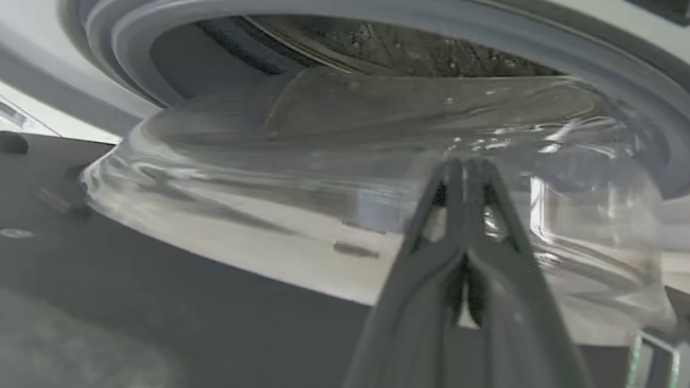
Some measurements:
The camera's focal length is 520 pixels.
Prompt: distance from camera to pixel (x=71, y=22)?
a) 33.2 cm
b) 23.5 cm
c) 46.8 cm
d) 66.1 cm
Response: b)

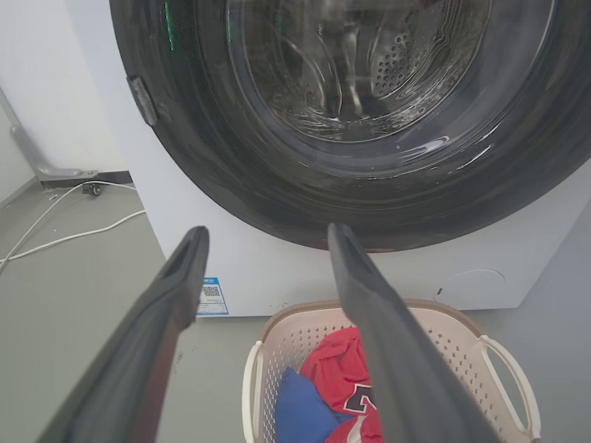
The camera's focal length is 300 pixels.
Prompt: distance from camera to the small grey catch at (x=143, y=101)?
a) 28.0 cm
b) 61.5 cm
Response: a)

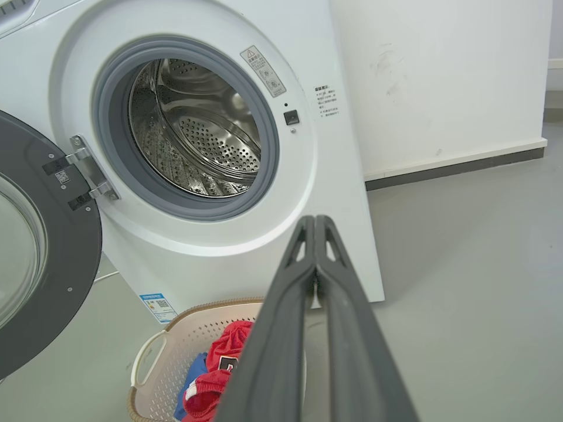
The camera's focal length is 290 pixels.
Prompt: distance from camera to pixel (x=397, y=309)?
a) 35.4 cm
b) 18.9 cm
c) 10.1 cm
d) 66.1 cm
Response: d)

